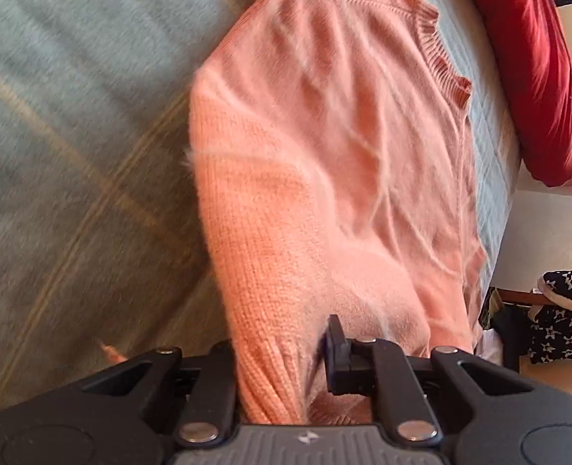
Give the depth of the pink sweater near (337,139) relative to the camera. Answer: 0.293 m
Does the surface at (357,26) or the blue bedspread near (38,98) sit farther from the camera? Answer: the surface at (357,26)
Of the surface at (380,236) and the surface at (211,70), which sits deeper in the scene? Answer: the surface at (380,236)
0.2 m — is the surface at (367,69) closer than that to the camera? (yes/no) Answer: no
